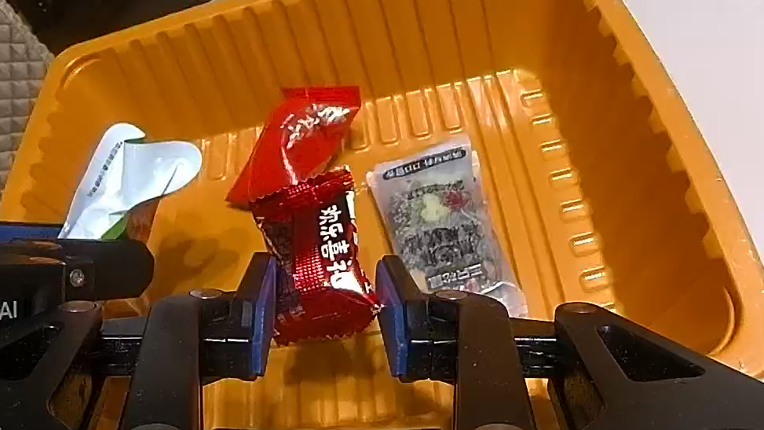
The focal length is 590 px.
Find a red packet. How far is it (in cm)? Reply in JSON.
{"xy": [325, 299], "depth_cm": 13.7}
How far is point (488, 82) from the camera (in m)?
0.28
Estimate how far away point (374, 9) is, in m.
0.27
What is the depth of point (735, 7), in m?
0.27
